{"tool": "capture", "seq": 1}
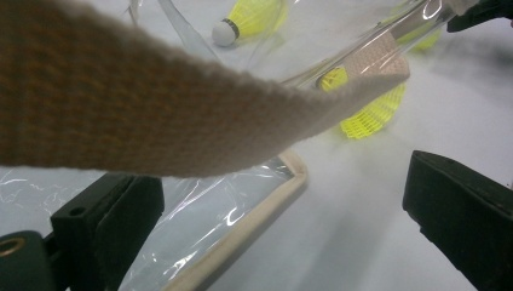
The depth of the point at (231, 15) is 28.3cm.
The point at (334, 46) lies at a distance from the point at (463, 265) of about 30.0cm.
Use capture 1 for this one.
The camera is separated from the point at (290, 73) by 27.6cm.
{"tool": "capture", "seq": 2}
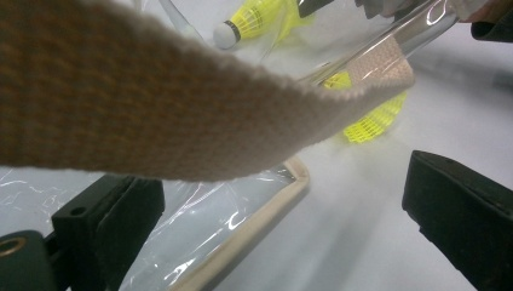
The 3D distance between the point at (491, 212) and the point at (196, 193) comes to 14.3cm.
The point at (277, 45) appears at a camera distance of 31.9cm.
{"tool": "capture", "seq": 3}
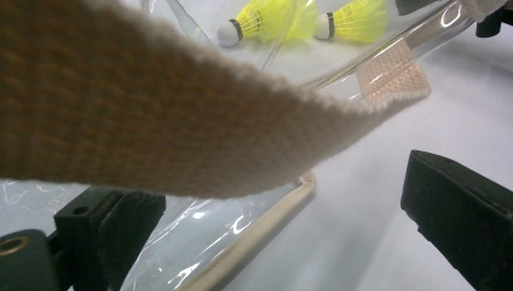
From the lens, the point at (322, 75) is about 28.0cm away.
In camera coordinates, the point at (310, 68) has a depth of 29.0cm.
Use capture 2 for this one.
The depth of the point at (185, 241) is 14.7cm.
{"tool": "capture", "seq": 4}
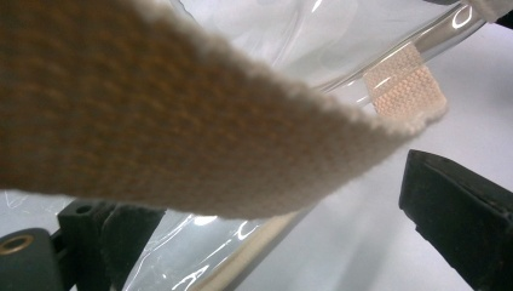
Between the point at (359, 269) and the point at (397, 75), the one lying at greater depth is the point at (359, 269).
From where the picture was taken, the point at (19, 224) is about 14.5cm away.
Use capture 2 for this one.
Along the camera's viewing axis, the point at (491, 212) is 6.2cm out.
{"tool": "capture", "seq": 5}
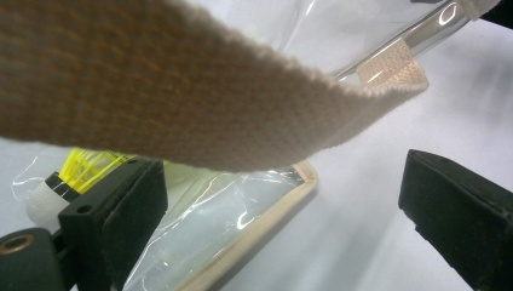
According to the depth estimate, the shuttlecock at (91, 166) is 14.3cm from the camera.
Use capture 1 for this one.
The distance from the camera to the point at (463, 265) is 7.2cm.
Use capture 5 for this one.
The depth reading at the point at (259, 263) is 14.8cm.
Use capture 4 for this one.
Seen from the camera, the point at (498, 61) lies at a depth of 35.6cm.
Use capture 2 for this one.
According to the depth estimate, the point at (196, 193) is 16.9cm from the camera.
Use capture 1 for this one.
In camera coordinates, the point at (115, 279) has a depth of 6.3cm.
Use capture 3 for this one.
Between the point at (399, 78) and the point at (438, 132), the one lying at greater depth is the point at (438, 132).
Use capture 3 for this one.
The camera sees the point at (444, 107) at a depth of 27.0cm.
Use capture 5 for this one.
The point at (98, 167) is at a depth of 14.3cm.
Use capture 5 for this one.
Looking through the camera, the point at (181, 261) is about 14.0cm away.
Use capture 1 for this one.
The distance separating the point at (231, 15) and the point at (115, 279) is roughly 27.9cm.
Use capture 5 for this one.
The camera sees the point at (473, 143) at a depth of 24.0cm.
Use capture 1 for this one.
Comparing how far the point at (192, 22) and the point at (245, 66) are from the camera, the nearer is the point at (245, 66).
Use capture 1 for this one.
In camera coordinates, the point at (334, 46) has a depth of 32.5cm.
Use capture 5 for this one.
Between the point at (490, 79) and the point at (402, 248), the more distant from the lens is the point at (490, 79).
